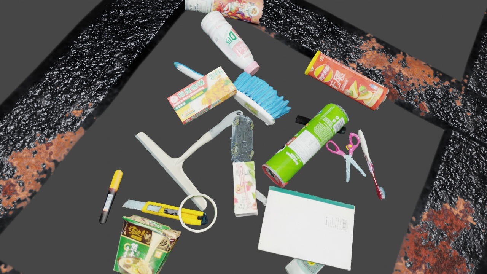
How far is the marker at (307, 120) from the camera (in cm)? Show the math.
Edge pixels: (295, 118), (345, 131)
Real size across the line of sight: about 13.4 cm
Size in the image = sqrt((345 - 295)^2 + (131 - 118)^2) = 52 px
Focal length: about 350 px
Depth = focal length * real size / size in the image = 350 * 13.4 / 52 = 90.2 cm
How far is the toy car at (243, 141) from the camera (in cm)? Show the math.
Edge pixels: (242, 115), (242, 162)
Real size across the line of sight: about 11.5 cm
Size in the image = 162 - 115 = 47 px
Depth = focal length * real size / size in the image = 350 * 11.5 / 47 = 85.6 cm
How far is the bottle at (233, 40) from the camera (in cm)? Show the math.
Edge pixels: (206, 15), (256, 72)
Real size across the line of sight: about 20.5 cm
Size in the image = sqrt((256 - 206)^2 + (72 - 15)^2) = 76 px
Depth = focal length * real size / size in the image = 350 * 20.5 / 76 = 94.4 cm
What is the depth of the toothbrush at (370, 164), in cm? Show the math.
Edge pixels: (359, 129), (382, 199)
Real size across the line of sight: about 18.7 cm
Size in the image = sqrt((382 - 359)^2 + (199 - 129)^2) = 74 px
Depth = focal length * real size / size in the image = 350 * 18.7 / 74 = 88.4 cm
